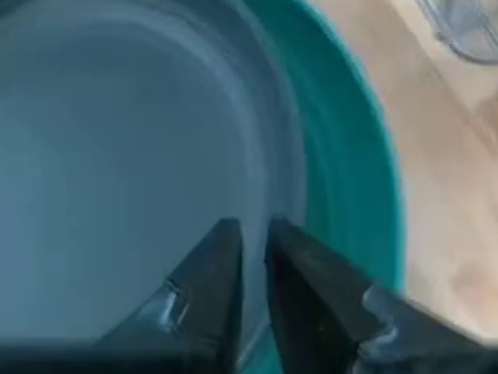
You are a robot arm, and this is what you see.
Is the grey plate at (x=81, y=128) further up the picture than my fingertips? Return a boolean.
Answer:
True.
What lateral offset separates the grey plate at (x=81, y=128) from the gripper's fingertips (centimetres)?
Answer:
6.4 cm left, approximately.
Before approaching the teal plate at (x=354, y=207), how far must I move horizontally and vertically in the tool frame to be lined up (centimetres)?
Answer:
You'd move 4.3 cm right and 2.4 cm down.
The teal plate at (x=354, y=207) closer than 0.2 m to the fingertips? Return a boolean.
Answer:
True
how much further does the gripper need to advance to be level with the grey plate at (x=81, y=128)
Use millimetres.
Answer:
101 mm forward.
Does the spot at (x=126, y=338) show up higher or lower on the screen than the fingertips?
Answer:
The spot at (x=126, y=338) is lower in the camera image.
